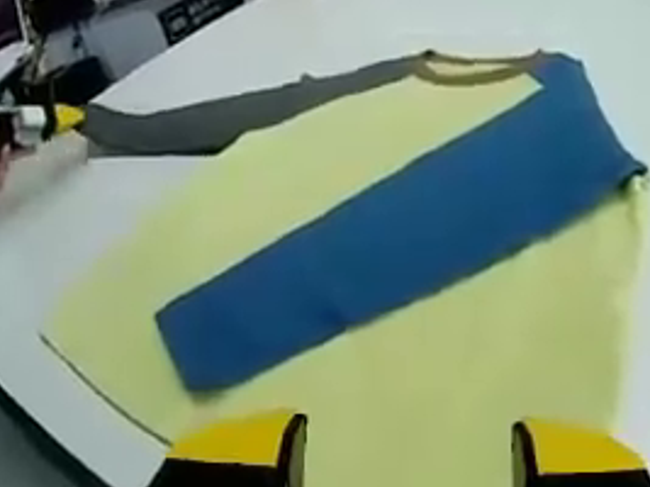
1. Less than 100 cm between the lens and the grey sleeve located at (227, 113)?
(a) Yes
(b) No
a
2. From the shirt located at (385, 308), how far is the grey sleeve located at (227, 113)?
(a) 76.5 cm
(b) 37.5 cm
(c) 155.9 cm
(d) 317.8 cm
b
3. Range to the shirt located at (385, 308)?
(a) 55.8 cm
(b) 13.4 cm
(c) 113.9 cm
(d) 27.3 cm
d
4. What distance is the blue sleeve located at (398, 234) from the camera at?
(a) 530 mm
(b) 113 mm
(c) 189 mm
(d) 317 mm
d
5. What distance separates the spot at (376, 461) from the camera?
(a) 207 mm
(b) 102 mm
a
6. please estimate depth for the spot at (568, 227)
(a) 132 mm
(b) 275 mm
b
